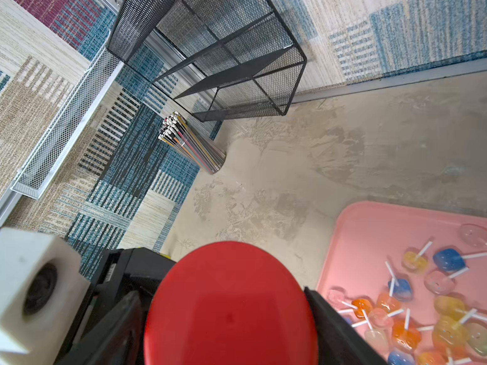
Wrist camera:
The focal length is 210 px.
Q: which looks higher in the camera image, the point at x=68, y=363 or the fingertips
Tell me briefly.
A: In the camera image, the fingertips appear higher than the point at x=68, y=363.
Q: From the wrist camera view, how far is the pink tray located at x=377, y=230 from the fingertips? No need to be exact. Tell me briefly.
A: It measures 292 mm.
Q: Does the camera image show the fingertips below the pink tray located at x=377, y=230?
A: Yes.
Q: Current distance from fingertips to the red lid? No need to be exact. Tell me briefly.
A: The red lid is 16 mm away.
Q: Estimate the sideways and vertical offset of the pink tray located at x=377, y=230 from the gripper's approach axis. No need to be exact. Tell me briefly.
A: Move 213 mm to the right and 94 mm down.
